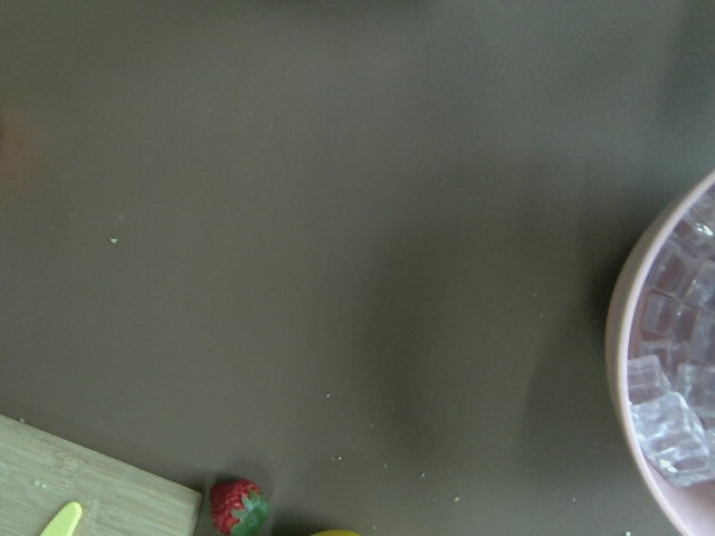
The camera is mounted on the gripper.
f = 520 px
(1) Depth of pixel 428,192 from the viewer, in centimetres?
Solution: Roughly 30.4 centimetres.
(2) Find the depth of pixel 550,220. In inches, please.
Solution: Maybe 11.6 inches.
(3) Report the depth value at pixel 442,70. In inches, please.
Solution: I'd estimate 11.8 inches.
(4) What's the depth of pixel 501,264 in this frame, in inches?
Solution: Close to 11.8 inches.
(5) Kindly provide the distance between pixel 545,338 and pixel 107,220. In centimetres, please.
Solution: 28.1 centimetres
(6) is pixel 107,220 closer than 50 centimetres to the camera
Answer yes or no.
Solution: Yes.
